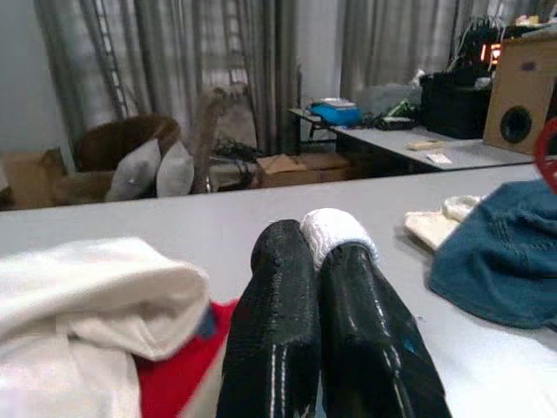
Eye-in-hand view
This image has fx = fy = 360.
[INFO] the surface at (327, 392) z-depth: 6.4 centimetres.
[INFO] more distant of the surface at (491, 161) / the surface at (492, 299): The surface at (491, 161).
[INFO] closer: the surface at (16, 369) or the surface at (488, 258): The surface at (16, 369).
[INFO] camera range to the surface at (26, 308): 22.4 centimetres.
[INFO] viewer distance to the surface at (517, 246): 43.8 centimetres.
